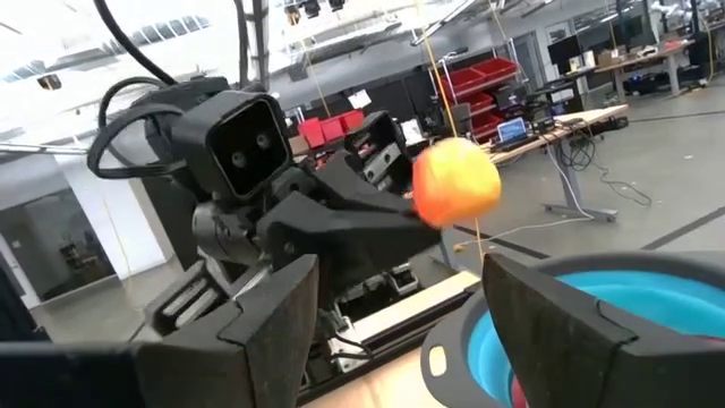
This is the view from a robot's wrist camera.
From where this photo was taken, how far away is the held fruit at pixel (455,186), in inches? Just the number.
4.8
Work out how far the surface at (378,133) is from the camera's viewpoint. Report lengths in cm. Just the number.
25.5
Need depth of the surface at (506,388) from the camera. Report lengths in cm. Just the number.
28.1
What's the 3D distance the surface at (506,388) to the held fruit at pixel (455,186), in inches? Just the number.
9.1
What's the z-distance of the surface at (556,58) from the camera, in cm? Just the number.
492.7
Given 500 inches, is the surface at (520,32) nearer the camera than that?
yes
